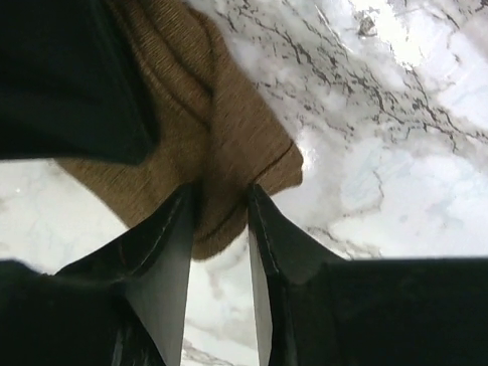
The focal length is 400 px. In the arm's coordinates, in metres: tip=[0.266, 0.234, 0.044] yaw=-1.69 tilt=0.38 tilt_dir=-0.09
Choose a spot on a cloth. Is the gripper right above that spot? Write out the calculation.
Cloth: at (223, 141)
Spot straight below the gripper: (220, 184)
Offset right in the image ~ 0.002 m
Offset up in the image ~ 0.017 m
Image right, in the arm's axes = (cos(yaw), sin(yaw)) = (cos(-1.69), sin(-1.69)) = (-0.119, -0.993)
Image up, in the arm's axes = (-sin(yaw), cos(yaw)) = (0.993, -0.119)
Move = offset right * image right + offset up * image up = 0.002 * (-0.119, -0.993) + 0.017 * (0.993, -0.119) = (0.017, -0.004) m
Target = tip + move = (0.266, 0.234) + (0.017, -0.004) = (0.283, 0.230) m
Distance to move = sqrt(0.017**2 + (-0.004)**2) = 0.017 m
Lined up (within 0.02 m)? 0.017 < 0.02, so yes
